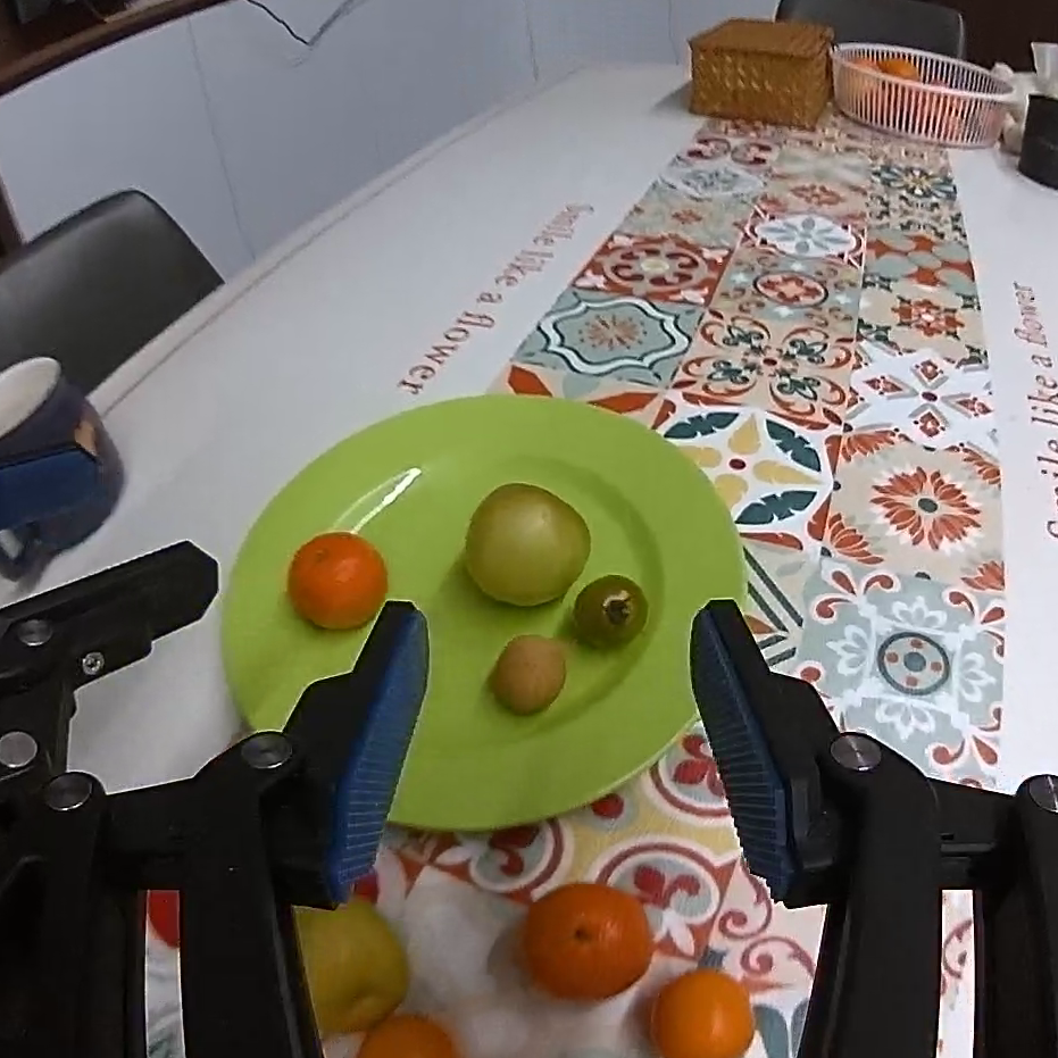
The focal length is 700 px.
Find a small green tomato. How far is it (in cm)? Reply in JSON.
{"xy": [613, 609], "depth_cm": 25.2}
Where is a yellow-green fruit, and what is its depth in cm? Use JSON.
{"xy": [351, 967], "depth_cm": 14.9}
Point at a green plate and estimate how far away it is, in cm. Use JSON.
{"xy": [398, 500], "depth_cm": 33.4}
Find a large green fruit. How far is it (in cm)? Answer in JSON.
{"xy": [527, 543], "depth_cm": 26.1}
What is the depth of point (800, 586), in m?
0.286
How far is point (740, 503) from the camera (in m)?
0.324
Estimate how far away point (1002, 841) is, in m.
0.063
